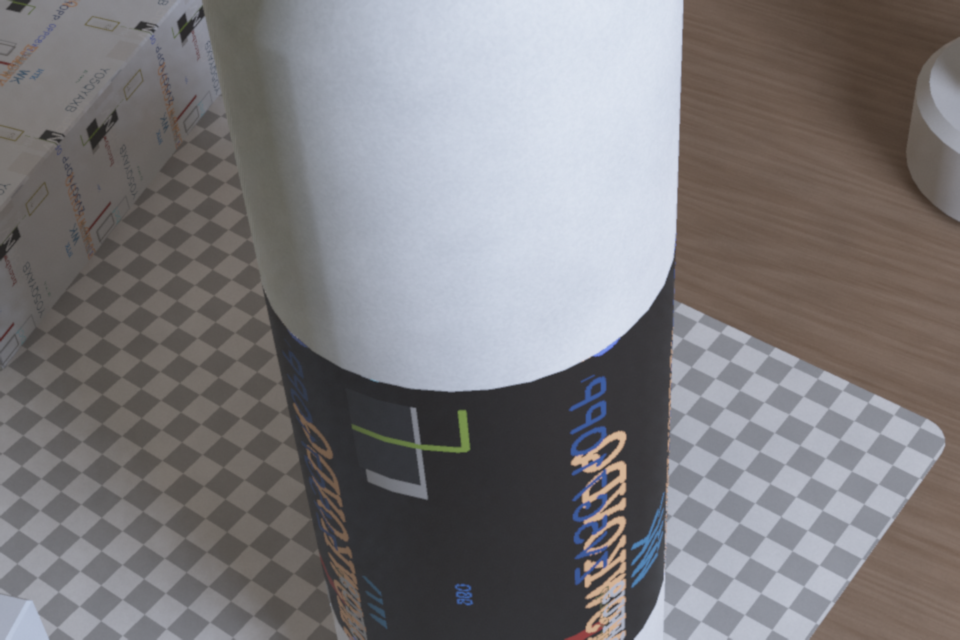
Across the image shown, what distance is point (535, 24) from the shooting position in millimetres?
284

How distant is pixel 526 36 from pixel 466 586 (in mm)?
148

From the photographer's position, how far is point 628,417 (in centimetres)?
36.8

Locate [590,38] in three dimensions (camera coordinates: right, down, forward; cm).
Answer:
(1.8, -4.6, 28.8)

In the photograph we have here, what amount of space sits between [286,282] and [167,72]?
29.1cm

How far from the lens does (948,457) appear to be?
0.517 m

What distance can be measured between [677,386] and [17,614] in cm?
21.8

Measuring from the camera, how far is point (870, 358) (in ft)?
1.789

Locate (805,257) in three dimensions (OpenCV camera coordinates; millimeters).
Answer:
(107, -21, 577)

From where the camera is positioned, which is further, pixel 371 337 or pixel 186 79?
pixel 186 79

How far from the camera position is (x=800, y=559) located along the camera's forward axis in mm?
495

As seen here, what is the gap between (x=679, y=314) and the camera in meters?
0.562

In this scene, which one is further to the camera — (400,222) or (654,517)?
(654,517)

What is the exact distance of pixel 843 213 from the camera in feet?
1.935

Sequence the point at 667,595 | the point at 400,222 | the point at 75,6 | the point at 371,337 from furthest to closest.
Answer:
the point at 75,6, the point at 667,595, the point at 371,337, the point at 400,222

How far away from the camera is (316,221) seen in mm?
317

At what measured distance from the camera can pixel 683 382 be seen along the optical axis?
0.543 meters

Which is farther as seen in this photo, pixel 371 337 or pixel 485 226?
pixel 371 337

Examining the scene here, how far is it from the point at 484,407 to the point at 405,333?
0.025 m

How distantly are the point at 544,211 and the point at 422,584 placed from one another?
11.5cm

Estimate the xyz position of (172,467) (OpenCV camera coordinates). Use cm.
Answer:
(-9.3, 4.5, 53.1)

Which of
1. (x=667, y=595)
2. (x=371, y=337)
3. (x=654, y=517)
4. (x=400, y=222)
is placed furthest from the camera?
(x=667, y=595)

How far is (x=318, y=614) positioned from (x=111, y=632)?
0.058 meters
